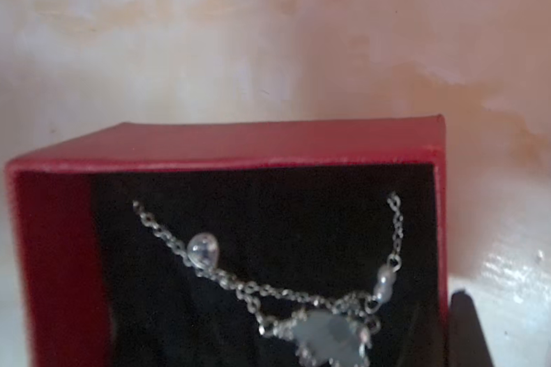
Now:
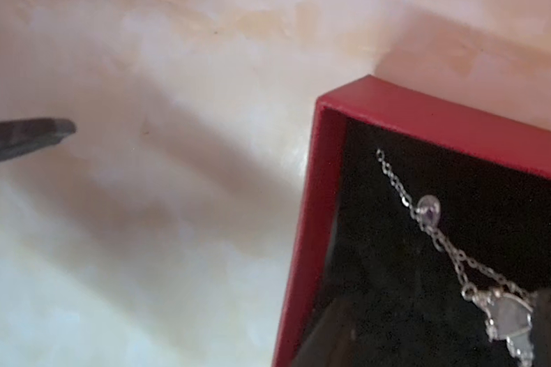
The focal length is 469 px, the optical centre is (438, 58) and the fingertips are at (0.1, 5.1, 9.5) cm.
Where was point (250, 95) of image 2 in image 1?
[130, 76]
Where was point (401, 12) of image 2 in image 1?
out of view
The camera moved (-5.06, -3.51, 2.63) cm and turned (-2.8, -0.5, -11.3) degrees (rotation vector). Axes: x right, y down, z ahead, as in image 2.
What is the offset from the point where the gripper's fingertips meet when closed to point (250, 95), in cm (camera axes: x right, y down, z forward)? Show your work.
In image 1: (130, 76)
Lens distortion: small
Corrected for the turn = (130, 76) rotated by (2.8, 0.5, 11.3) degrees = (140, -7)
Shift in x = 140 - 250 = -110 px
Pixels from centre = 140 - 438 = -298 px
Depth = (focal length × move right - pixels from centre × move ahead) / shift = (469 × (-5.06) - (-298) × 2.63) / (-110) = (-2373.14 - (-783.74)) / (-110) = -1589.4 / (-110) = 14.4 cm
Right of the camera = (x - centre x) × depth / focal length = (250 - 438) × 14.4 / 469 = -5.8 cm
Down from the camera = (y - centre y) × depth / focal length = (95 - 58) × 14.4 / 469 = 1.1 cm
From the fingertips = (right, down, depth) - fingertips = (-5.8, 1.1, 14.4) - (0.1, 5.1, 9.5) = (-5.9, -4.0, 4.9) cm
Is that point where the fingertips would close? no
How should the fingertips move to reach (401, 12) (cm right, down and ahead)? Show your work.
In image 1: out of view, so can't triangulate
Depth by eye ≈ 13.3 cm
Right of the camera = (x - centre x) × depth / focal length = (401 - 438) × 13.3 / 469 = -1.0 cm
Down from the camera = (y - centre y) × depth / focal length = (12 - 58) × 13.3 / 469 = -1.3 cm
From the fingertips = (right, down, depth) - fingertips = (-1.0, -1.3, 13.3) - (0.1, 5.1, 9.5) = (-1.1, -6.4, 3.8) cm
Is that point where the fingertips would close? no
